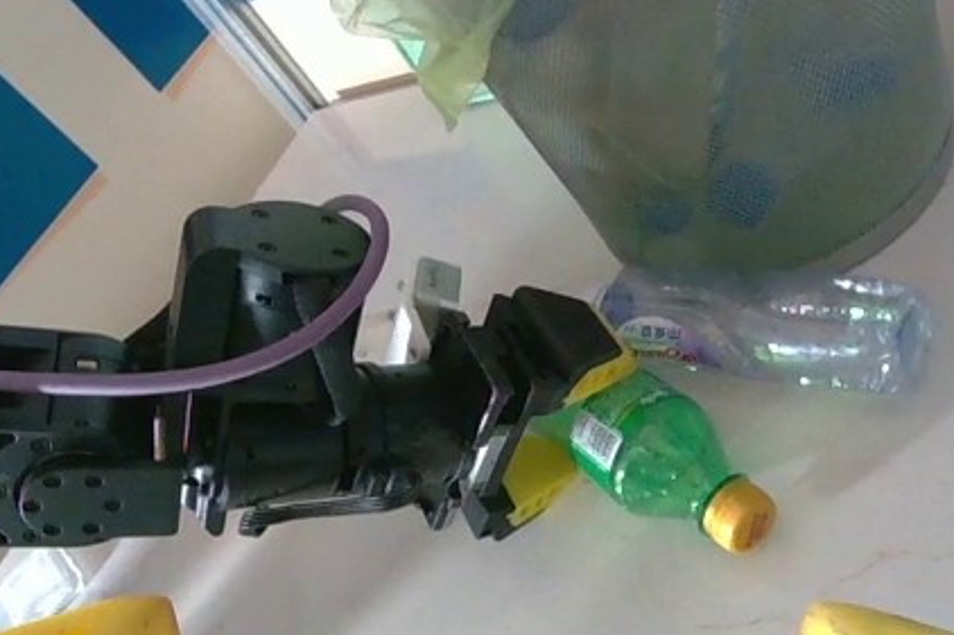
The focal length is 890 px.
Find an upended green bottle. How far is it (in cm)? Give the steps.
Location: (643, 439)
Opposite edges: (625, 507), (707, 416)
Size in the image = sqrt((707 - 625)^2 + (507 - 416)^2) = 122 px
Actual size: about 5.7 cm
Distance from the camera = focal length * actual size / size in the image = 890 * 5.7 / 122 = 41.6 cm
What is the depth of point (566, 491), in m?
0.480
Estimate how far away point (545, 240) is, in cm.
63.3
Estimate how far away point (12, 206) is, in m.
0.818
